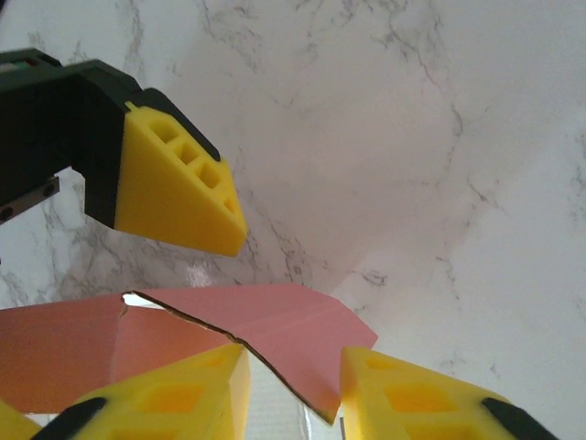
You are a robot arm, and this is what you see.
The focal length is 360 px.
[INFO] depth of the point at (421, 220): 19.7 cm
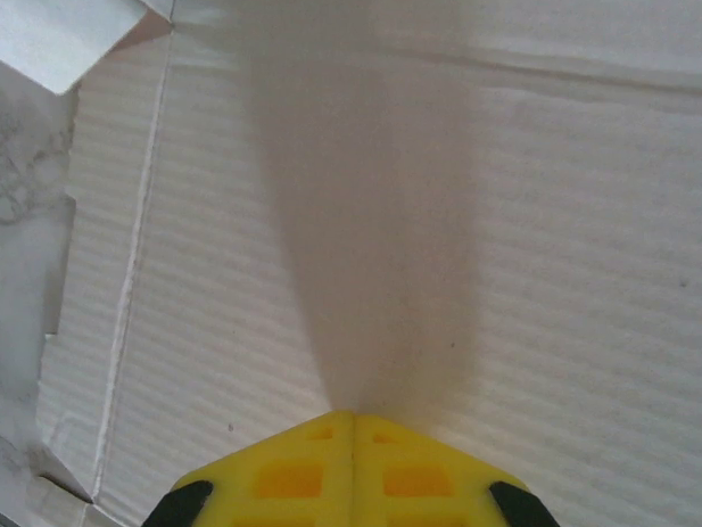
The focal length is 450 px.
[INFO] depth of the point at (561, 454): 8.2 cm
